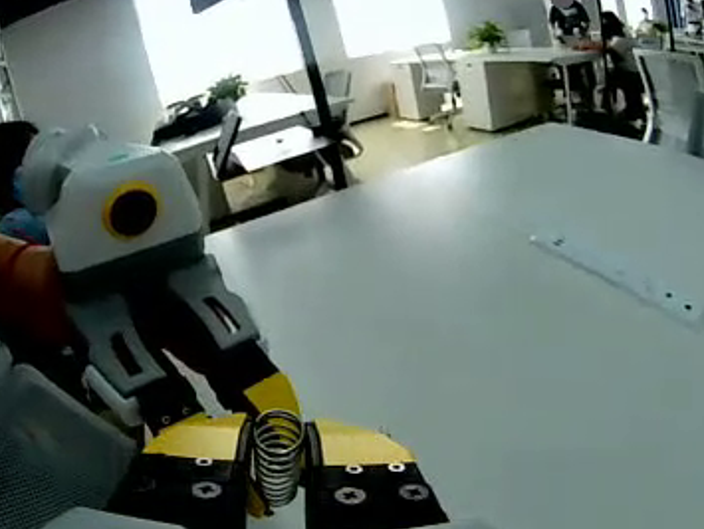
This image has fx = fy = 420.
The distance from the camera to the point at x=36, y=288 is 0.2 meters.
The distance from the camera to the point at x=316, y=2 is 3.9 meters.
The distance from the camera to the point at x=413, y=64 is 4.3 meters.
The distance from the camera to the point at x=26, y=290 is 0.2 meters.
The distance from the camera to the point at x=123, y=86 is 3.4 meters.
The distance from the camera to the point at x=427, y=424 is 0.4 meters.
